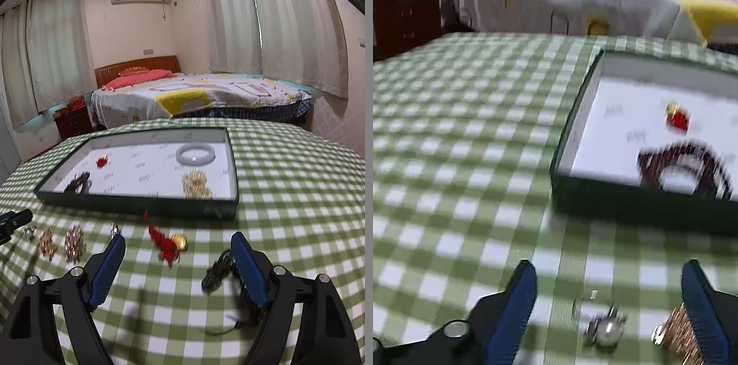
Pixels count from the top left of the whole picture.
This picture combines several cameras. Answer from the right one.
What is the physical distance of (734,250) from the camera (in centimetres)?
16.5

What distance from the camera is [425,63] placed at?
0.39 meters

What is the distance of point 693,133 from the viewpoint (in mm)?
253

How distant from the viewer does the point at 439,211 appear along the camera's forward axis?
19.4 cm

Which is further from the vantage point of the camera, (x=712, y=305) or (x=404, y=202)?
(x=404, y=202)

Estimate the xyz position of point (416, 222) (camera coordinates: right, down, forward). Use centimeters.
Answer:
(-8.9, 2.4, 18.8)

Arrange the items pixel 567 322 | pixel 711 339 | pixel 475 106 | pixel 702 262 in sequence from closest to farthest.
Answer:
1. pixel 711 339
2. pixel 567 322
3. pixel 702 262
4. pixel 475 106

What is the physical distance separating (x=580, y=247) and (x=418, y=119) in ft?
0.67

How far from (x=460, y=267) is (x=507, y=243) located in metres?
0.03

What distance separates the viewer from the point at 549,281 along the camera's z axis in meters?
0.16

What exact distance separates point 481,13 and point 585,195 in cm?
149.9

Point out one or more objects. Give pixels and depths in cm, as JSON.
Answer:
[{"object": "checked counter", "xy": [414, 217], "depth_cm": 19.1}]

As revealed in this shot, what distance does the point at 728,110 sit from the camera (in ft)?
0.94

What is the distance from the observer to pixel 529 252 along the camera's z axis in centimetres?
17.1

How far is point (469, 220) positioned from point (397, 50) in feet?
6.70

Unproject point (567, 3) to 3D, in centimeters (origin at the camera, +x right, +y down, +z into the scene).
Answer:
(1.4, -46.2, 73.7)

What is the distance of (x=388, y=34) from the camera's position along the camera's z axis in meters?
1.65

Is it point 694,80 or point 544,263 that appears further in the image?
point 694,80
